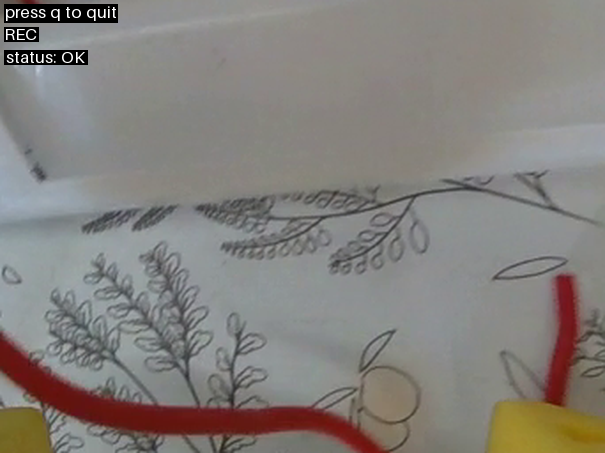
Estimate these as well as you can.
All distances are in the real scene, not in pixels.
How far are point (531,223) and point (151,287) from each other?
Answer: 6.3cm.
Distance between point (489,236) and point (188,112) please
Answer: 5.6cm.
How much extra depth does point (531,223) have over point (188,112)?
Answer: 3.3cm.
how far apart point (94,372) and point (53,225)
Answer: 2.7cm.
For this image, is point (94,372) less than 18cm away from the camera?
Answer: Yes.
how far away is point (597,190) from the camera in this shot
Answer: 11.0cm.
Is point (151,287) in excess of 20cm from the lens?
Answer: No.
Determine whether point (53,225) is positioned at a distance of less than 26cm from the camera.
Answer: Yes.
